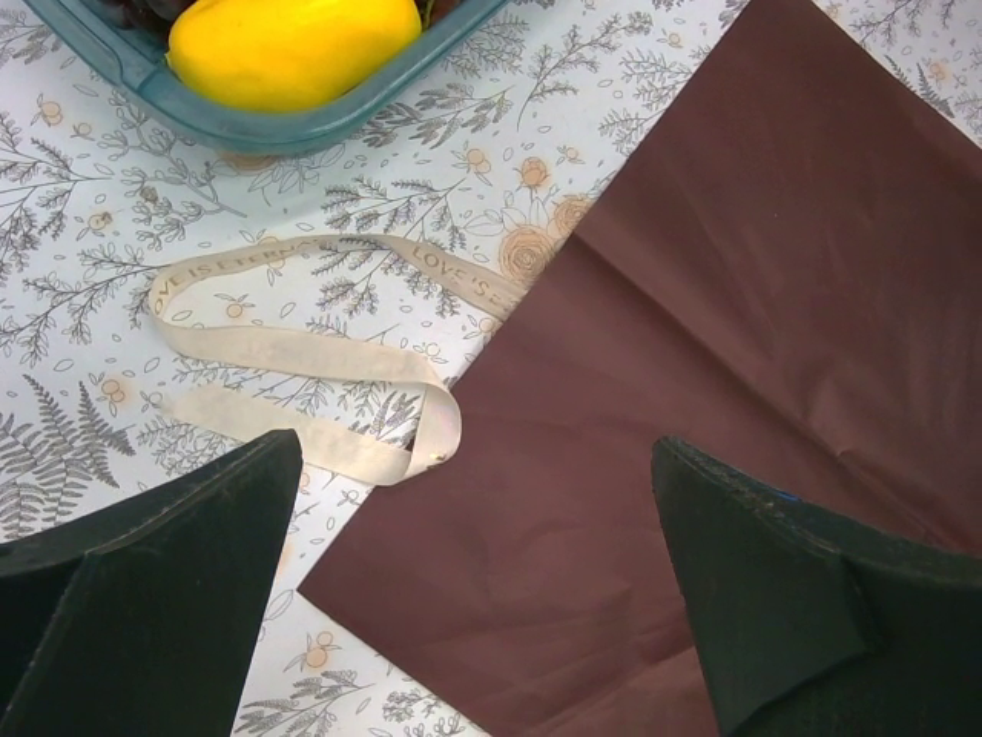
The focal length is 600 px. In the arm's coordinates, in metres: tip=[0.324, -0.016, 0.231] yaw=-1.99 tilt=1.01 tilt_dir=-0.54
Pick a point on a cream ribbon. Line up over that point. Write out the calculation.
Cream ribbon: at (237, 415)
Spot straight below the gripper: (411, 447)
Offset right in the image ~ -0.099 m
Offset up in the image ~ 0.017 m
Image right, in the arm's axes = (cos(yaw), sin(yaw)) = (cos(-1.99), sin(-1.99)) = (-0.407, -0.913)
Image up, in the arm's axes = (-sin(yaw), cos(yaw)) = (0.913, -0.407)
Move = offset right * image right + offset up * image up = -0.099 * (-0.407, -0.913) + 0.017 * (0.913, -0.407) = (0.056, 0.083) m
New position = tip + move = (0.324, -0.016) + (0.056, 0.083) = (0.380, 0.067) m
Distance to move = sqrt(0.056**2 + 0.083**2) = 0.100 m
Lined up already (within 0.02 m)? 0.100 >= 0.02, so no
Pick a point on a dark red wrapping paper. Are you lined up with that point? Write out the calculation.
Dark red wrapping paper: at (764, 295)
Spot straight below the gripper: (411, 447)
Offset right in the image ~ 0.238 m
Offset up in the image ~ 0.103 m
Image right, in the arm's axes = (cos(yaw), sin(yaw)) = (cos(-1.99), sin(-1.99)) = (-0.407, -0.913)
Image up, in the arm's axes = (-sin(yaw), cos(yaw)) = (0.913, -0.407)
Move = offset right * image right + offset up * image up = 0.238 * (-0.407, -0.913) + 0.103 * (0.913, -0.407) = (-0.003, -0.259) m
New position = tip + move = (0.324, -0.016) + (-0.003, -0.259) = (0.321, -0.275) m
Distance to move = sqrt((-0.003)**2 + (-0.259)**2) = 0.259 m
Lined up (within 0.02 m)? 0.259 >= 0.02, so no
